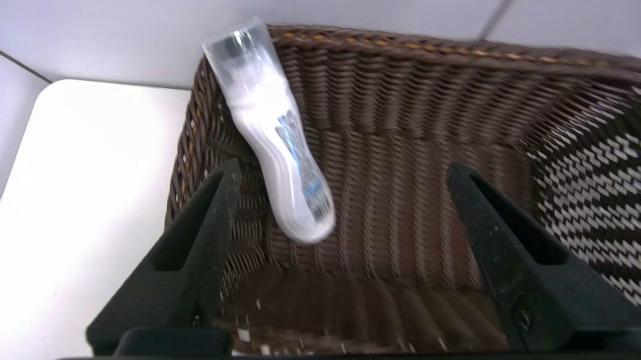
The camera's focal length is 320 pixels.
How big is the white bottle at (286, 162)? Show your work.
Real size ≈ 15.2 cm
Opposite edges: (231, 29), (319, 240)
Apparent size = √((319 − 231)² + (240 − 29)²) = 229 px
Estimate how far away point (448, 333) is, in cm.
19.2
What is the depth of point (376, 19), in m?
0.202
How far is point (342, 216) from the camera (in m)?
0.281
